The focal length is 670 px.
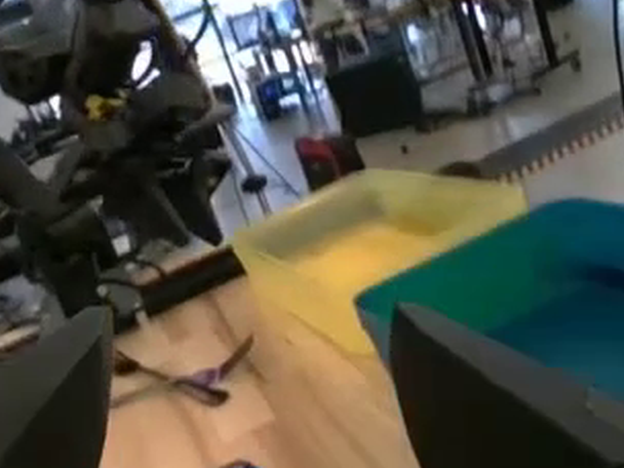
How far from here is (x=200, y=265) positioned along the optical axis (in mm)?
801

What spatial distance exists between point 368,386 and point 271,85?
4689 mm

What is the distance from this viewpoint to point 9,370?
74mm

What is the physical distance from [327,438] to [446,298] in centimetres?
13.0

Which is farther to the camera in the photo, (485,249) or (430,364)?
(485,249)

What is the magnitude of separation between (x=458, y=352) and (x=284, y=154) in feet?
13.56

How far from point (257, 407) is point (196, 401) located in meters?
0.06

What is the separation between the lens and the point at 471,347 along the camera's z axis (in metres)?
0.09

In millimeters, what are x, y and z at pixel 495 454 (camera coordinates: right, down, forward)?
(21, 25, 82)

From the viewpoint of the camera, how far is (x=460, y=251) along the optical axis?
0.49 m

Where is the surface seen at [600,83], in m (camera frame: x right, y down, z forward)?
(1.635, -0.878, 4.138)

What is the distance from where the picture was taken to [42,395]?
0.226 ft

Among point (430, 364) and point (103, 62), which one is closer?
point (430, 364)

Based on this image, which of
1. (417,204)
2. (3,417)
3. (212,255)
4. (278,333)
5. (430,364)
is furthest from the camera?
(212,255)

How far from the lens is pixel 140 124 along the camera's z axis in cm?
54.3

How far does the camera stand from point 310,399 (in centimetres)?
49.5

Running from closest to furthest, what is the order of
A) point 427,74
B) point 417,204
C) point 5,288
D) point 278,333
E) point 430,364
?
1. point 430,364
2. point 278,333
3. point 417,204
4. point 5,288
5. point 427,74

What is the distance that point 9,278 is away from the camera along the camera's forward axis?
1.12 meters

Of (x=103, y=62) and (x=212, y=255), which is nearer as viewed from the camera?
(x=103, y=62)

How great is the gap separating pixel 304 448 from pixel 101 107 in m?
0.33

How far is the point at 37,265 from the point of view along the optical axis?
689mm

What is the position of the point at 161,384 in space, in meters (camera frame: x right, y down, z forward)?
(-0.136, 0.135, 0.584)

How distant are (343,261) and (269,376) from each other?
0.695 feet
